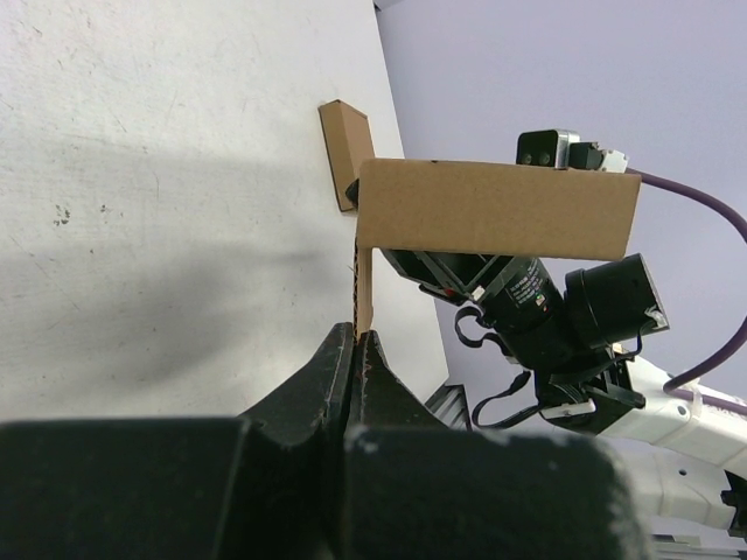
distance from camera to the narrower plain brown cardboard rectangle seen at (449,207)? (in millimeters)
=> Approx. 128 millimeters.
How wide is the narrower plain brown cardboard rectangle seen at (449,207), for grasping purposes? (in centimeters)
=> Approx. 2.4 centimeters.
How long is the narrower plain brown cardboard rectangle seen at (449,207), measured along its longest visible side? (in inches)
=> Approx. 2.9 inches.
